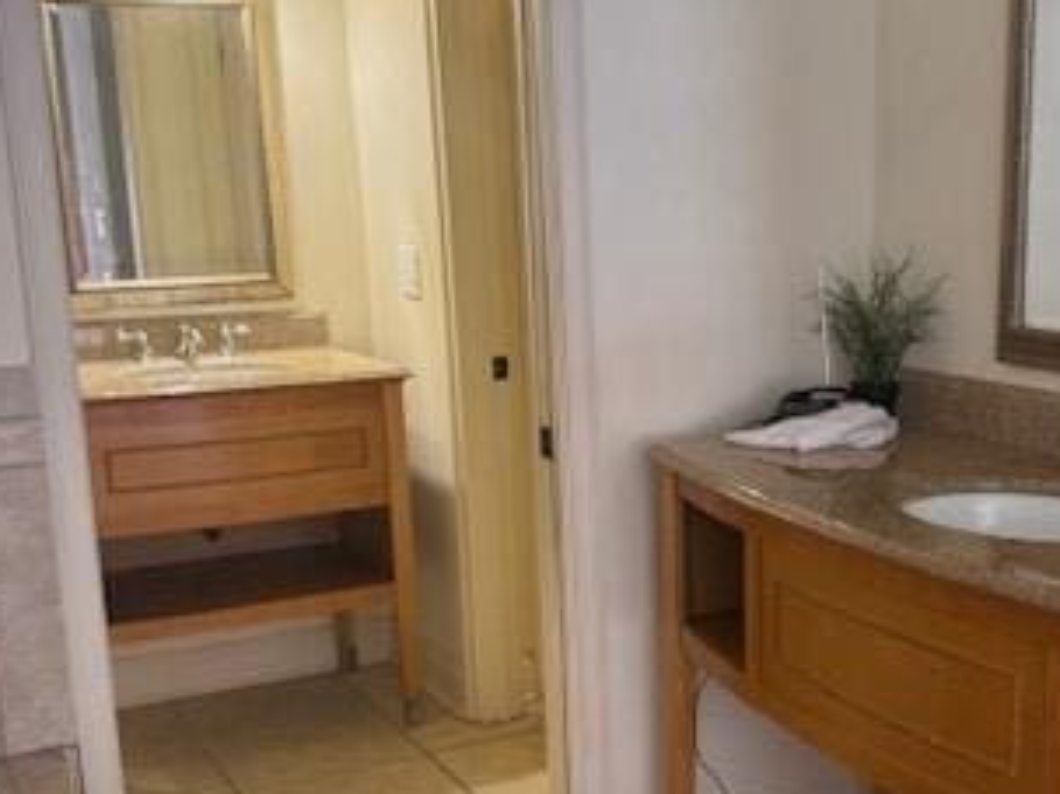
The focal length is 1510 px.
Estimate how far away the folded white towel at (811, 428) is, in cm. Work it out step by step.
Edge pixels: (728, 436), (897, 426)
Physical span ≈ 28.3 cm
Span in pixels = sqrt((897 - 728)^2 + (436 - 426)^2) = 169 px
Depth = focal length * physical span / span in pixels = 1510 * 28.3 / 169 = 252.9 cm
